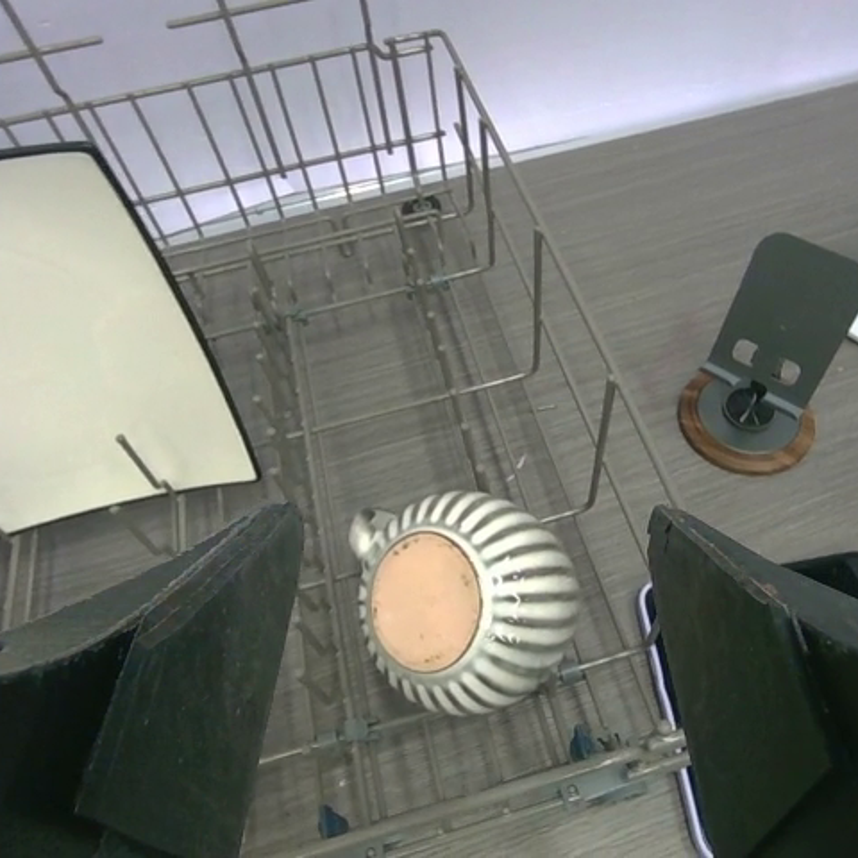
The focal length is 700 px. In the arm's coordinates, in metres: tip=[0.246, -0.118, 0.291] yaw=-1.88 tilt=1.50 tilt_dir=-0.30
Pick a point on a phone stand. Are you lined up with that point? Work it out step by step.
Phone stand: pixel (744, 410)
Going straight down, the gripper lands at: (505, 767)
Error right in the picture: about 0.168 m
Error up in the picture: about 0.219 m
Picture right, in the arm's axes = (cos(yaw), sin(yaw)) = (cos(-1.88), sin(-1.88)) = (-0.304, -0.953)
Picture up, in the arm's axes = (-sin(yaw), cos(yaw)) = (0.953, -0.304)
Move = error right * picture right + error up * picture up = 0.168 * (-0.304, -0.953) + 0.219 * (0.953, -0.304) = (0.158, -0.227) m
New position = tip + move = (0.246, -0.118) + (0.158, -0.227) = (0.404, -0.345) m
Length of the move = sqrt(0.158^2 + (-0.227)^2) = 0.277 m
Lined up (within 0.02 m)? 0.277 >= 0.02, so no
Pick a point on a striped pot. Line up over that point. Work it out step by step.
Striped pot: pixel (471, 590)
Going straight down, the gripper lands at: (505, 767)
Error right in the picture: about -0.010 m
Error up in the picture: about 0.044 m
Picture right, in the arm's axes = (cos(yaw), sin(yaw)) = (cos(-1.88), sin(-1.88)) = (-0.304, -0.953)
Picture up, in the arm's axes = (-sin(yaw), cos(yaw)) = (0.953, -0.304)
Move = error right * picture right + error up * picture up = -0.010 * (-0.304, -0.953) + 0.044 * (0.953, -0.304) = (0.045, -0.004) m
New position = tip + move = (0.246, -0.118) + (0.045, -0.004) = (0.291, -0.122) m
Length of the move = sqrt(0.045^2 + (-0.004)^2) = 0.045 m
Lined up before the move (within 0.02 m)? 0.045 >= 0.02, so no
